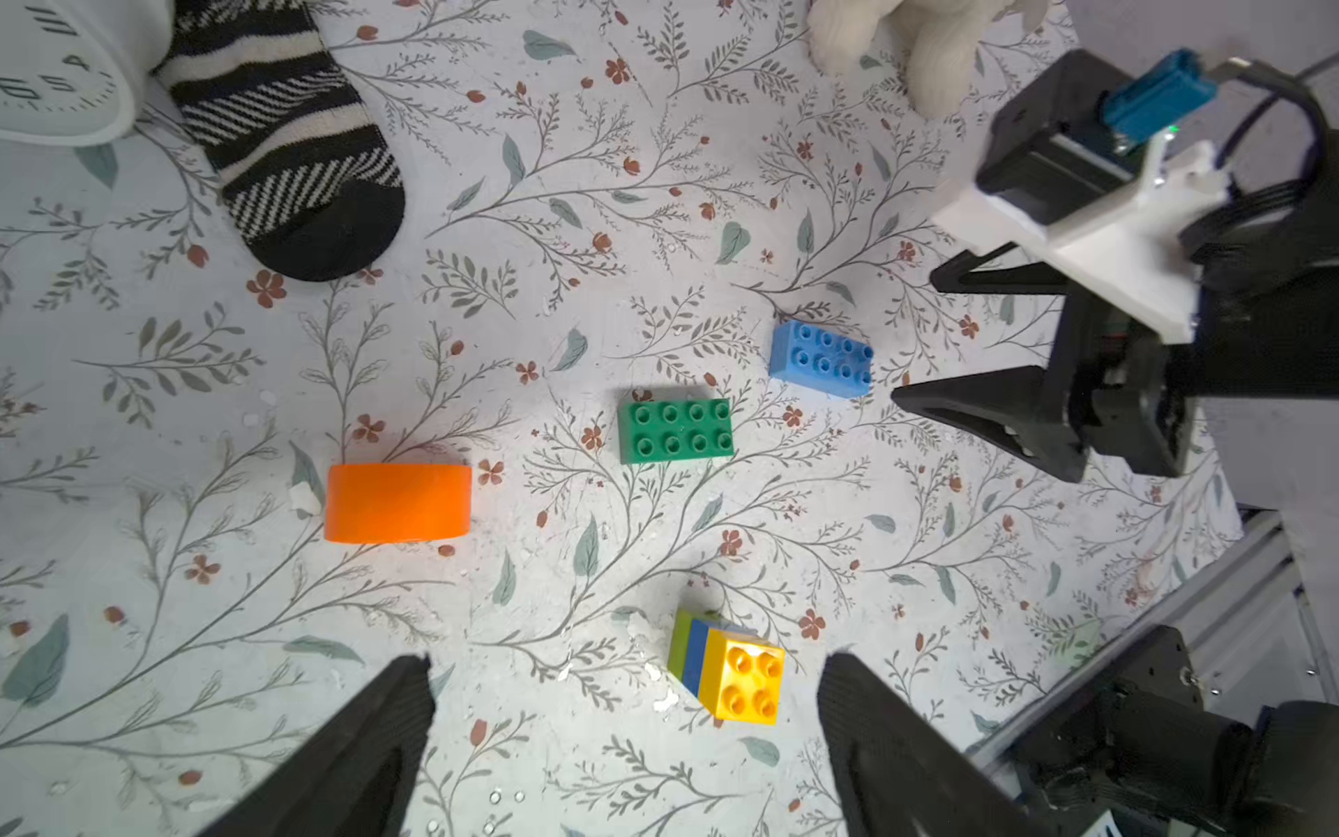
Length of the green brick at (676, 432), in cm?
It's 6.5 cm long.

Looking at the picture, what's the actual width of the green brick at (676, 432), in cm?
About 3.1 cm.

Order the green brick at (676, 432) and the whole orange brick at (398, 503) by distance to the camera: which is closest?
Going with the whole orange brick.

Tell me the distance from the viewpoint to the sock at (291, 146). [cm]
22.3 cm from the camera.

